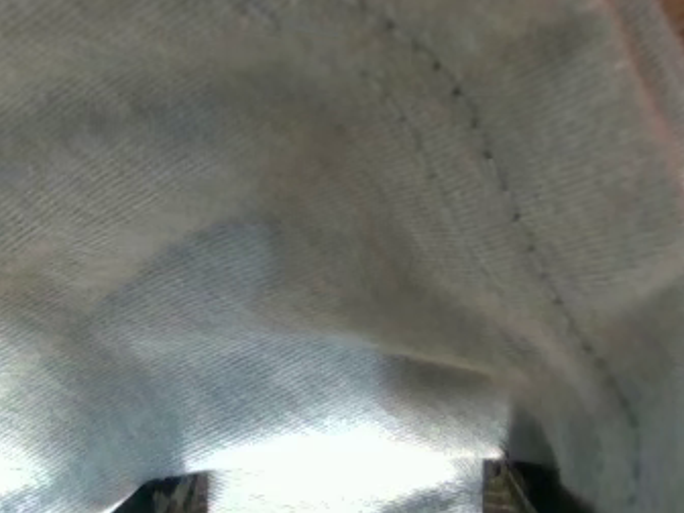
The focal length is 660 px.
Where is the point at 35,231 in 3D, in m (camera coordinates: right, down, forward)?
(-0.032, -0.003, 0.069)

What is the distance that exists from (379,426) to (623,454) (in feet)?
0.091

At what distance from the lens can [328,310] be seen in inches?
3.01

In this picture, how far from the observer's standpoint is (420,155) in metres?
0.066

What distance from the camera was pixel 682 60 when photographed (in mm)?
61

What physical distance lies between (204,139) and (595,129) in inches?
1.48

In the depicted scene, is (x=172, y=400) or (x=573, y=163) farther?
(x=172, y=400)

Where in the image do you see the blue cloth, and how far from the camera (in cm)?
[204, 163], 6.8 cm

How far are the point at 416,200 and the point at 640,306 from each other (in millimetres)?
25

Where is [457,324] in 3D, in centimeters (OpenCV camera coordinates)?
(1.3, 0.8, 7.5)

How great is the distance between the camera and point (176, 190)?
0.227 feet

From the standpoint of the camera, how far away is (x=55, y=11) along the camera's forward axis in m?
0.059

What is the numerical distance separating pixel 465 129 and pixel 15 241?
48 mm

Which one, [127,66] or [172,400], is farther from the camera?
[172,400]

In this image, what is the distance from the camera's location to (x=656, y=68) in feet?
0.202

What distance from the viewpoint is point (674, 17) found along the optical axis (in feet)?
0.202

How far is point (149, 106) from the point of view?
65 millimetres
